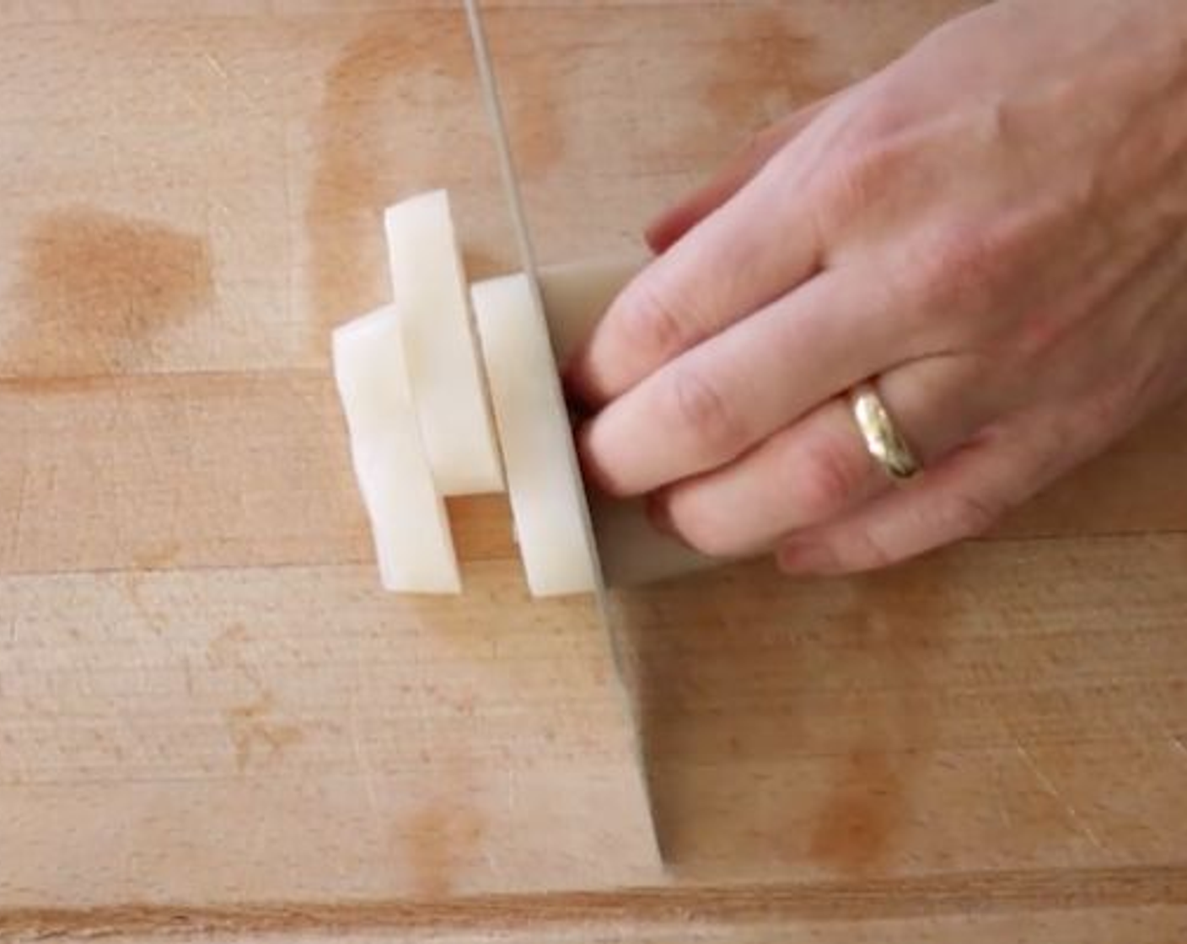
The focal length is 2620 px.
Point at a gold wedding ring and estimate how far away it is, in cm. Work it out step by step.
Pixel: (882, 433)
Opposite edges: (856, 387), (907, 478)
Apparent span = √((907 - 856)² + (478 - 387)²) = 104 px
Real span ≈ 1.9 cm
Depth = focal length · real span / apparent span = 2620 · 1.9 / 104 = 47.9 cm
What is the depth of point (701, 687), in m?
0.52
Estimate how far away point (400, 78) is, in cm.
56.3
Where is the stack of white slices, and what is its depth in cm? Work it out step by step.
Pixel: (459, 421)
Opposite edges: (390, 208), (558, 592)
Apparent span = √((558 - 390)² + (592 - 208)²) = 419 px
Real span ≈ 8.1 cm
Depth = focal length · real span / apparent span = 2620 · 8.1 / 419 = 50.6 cm
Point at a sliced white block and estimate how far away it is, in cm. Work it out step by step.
Pixel: (611, 516)
Opposite edges: (571, 264), (647, 582)
Apparent span = √((647 - 571)² + (582 - 264)²) = 327 px
Real span ≈ 6.5 cm
Depth = focal length · real span / apparent span = 2620 · 6.5 / 327 = 52.1 cm
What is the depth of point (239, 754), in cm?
51.0
